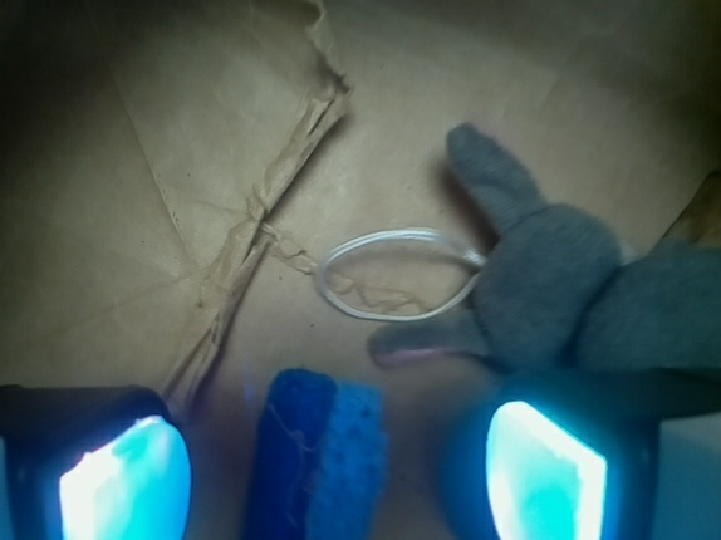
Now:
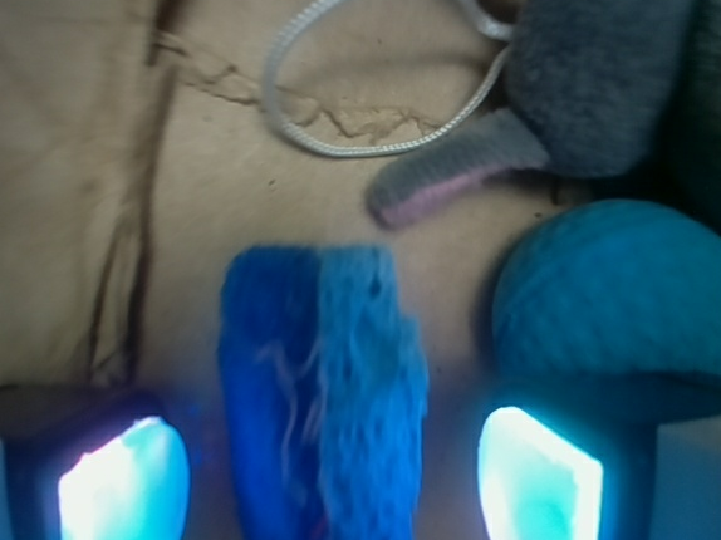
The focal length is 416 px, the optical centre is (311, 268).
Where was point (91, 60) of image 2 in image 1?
[219, 232]
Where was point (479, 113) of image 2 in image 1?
[458, 307]
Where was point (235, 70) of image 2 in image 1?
[304, 253]
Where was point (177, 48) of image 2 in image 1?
[272, 234]
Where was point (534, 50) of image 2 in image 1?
[487, 287]
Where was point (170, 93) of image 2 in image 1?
[261, 259]
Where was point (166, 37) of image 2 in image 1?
[266, 226]
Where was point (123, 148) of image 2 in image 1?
[226, 288]
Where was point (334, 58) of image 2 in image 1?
[368, 255]
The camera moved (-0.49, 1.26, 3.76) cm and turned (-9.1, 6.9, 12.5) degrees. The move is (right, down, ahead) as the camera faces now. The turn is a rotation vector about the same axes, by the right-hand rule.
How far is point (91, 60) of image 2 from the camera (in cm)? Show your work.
Same point in image 1: (219, 232)
Lens distortion: too large to triangulate
Depth ≈ 6.0 cm
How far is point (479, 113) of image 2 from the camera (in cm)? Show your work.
Same point in image 1: (458, 307)
Lens distortion: small
Without the rotation = (458, 307) rotated by (9.1, -6.9, -12.5) degrees = (402, 215)
Disparity in y = 215 − 113 = 102 px
Pixels from centre = 215 − 268 = -53 px
Depth = (focal length × move down − pixels from centre × move ahead) / disparity = (416 × 1.26 − (-53) × 3.76) / 102 = (524.16 − (-199.28)) / 102 = 723.44 / 102 = 7.1 cm
